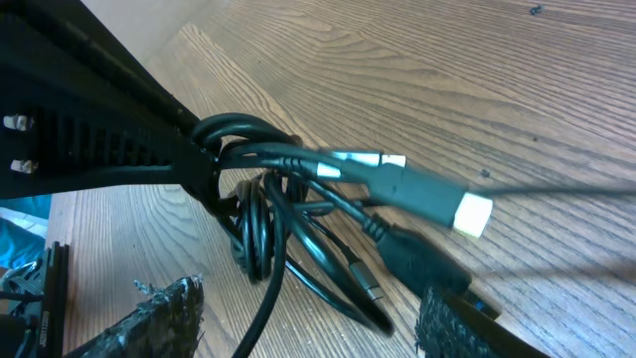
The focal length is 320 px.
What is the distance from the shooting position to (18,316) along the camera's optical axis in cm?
36.1

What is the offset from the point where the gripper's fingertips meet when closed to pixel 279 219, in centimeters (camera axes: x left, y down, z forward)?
(1.5, -1.7, 4.1)

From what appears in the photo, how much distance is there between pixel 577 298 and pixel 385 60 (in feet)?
0.86

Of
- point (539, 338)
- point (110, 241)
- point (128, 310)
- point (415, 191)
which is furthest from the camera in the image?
point (110, 241)

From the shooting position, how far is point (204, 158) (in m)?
0.13

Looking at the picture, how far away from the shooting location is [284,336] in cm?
23.7

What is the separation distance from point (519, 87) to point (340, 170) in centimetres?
21.6

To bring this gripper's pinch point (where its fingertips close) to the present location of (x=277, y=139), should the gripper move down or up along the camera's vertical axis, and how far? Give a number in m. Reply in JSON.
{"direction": "up", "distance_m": 0.050}

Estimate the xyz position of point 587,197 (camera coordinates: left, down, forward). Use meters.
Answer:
(-0.161, 0.012, 0.188)

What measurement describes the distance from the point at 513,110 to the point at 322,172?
7.91 inches

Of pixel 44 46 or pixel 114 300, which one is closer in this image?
pixel 44 46

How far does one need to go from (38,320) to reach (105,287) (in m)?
0.07

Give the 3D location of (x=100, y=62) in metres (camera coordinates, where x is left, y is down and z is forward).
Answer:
(0.076, -0.041, 0.114)

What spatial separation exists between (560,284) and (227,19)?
66.3 cm

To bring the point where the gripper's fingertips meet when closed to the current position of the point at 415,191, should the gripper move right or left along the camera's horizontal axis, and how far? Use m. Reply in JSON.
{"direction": "right", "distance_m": 0.028}

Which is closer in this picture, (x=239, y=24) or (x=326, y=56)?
(x=326, y=56)

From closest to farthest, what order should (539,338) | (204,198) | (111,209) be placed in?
(204,198)
(539,338)
(111,209)

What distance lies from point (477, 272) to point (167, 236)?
0.32 meters

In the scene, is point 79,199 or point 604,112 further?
point 79,199

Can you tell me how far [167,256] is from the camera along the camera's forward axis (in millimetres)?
350

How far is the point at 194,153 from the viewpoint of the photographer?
12.6 centimetres

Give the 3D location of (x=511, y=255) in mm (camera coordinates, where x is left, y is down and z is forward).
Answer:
(-118, 47, 192)

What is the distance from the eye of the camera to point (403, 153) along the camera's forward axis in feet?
0.88

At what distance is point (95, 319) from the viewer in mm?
355

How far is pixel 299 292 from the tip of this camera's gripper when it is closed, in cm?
16.4

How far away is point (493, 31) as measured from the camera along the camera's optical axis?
11.29 inches

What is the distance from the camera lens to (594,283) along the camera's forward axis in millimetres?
167
